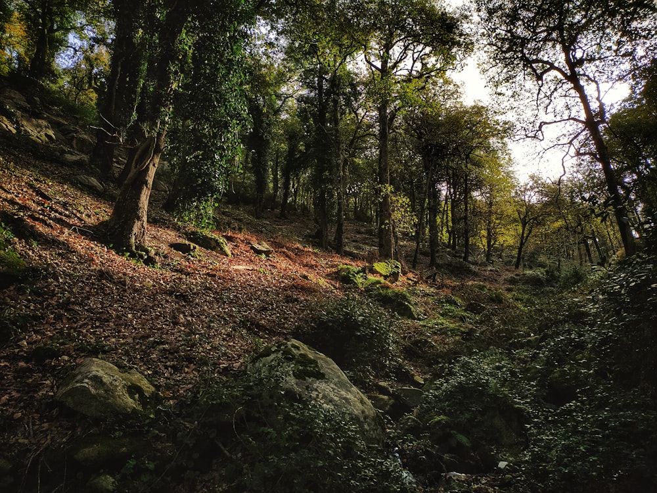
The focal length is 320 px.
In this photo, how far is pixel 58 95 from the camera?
22.2 metres

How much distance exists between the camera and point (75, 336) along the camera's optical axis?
536cm

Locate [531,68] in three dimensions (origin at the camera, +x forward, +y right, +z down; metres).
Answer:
(13.68, 8.67, -7.58)

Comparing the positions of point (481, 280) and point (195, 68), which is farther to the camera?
point (481, 280)

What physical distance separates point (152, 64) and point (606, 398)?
12.9 metres

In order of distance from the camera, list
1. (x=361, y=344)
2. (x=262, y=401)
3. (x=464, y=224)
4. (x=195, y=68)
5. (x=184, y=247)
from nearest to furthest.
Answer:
(x=262, y=401) → (x=361, y=344) → (x=195, y=68) → (x=184, y=247) → (x=464, y=224)

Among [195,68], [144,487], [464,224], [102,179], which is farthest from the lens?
[464,224]

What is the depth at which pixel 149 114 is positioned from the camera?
353 inches

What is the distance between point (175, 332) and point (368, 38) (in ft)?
48.8

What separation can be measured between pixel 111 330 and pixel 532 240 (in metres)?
50.0

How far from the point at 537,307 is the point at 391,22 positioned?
13.3 metres

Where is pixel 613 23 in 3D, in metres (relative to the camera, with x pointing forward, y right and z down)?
(11.13, 9.89, -7.72)

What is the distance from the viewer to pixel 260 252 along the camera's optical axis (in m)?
15.2

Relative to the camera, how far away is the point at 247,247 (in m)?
15.3

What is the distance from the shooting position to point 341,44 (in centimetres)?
1483

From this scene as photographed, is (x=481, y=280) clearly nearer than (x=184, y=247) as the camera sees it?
No

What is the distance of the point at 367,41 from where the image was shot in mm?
14633

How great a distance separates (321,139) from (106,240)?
1534 centimetres

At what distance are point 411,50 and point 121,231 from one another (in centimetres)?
1564

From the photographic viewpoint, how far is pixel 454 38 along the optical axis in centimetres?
1472

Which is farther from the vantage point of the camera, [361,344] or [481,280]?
[481,280]

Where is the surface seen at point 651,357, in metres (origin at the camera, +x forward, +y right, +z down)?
(4.61, 4.64, 1.60)

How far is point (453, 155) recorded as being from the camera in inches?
926
